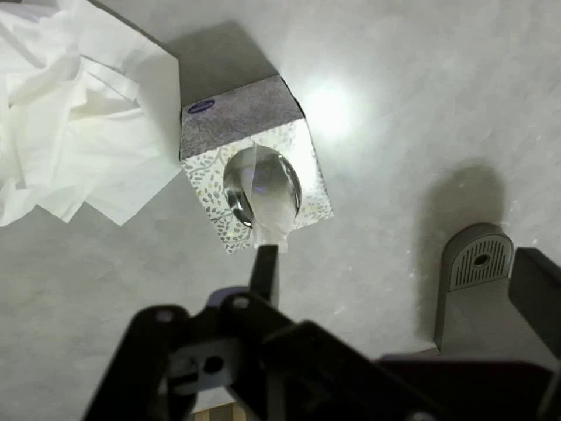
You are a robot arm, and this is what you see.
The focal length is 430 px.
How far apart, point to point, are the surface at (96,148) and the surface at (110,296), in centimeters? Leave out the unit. 25.5
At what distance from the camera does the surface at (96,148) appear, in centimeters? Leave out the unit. 43.7
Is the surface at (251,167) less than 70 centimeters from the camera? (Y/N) Y
